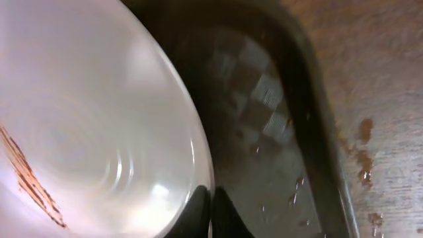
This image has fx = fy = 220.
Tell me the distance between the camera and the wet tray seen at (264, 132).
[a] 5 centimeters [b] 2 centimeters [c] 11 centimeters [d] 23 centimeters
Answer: [c] 11 centimeters
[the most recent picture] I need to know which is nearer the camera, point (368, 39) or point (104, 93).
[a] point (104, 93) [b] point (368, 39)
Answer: [b] point (368, 39)
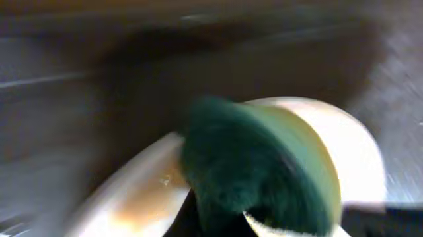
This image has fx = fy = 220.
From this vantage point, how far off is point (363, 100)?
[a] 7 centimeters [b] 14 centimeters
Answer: [b] 14 centimeters
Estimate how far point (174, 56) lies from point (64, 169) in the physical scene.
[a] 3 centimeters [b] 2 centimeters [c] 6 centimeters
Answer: [c] 6 centimeters
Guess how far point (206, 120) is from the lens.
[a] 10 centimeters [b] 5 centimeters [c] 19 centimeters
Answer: [a] 10 centimeters
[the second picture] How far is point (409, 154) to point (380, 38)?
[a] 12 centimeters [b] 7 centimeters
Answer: [a] 12 centimeters
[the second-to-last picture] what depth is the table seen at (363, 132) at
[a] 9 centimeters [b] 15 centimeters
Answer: [a] 9 centimeters
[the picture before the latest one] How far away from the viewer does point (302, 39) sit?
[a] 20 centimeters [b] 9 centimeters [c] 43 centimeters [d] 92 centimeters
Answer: [b] 9 centimeters
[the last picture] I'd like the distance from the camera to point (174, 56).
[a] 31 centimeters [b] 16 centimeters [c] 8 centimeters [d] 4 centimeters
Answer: [c] 8 centimeters
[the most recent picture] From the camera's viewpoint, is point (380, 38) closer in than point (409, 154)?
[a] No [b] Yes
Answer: [b] Yes
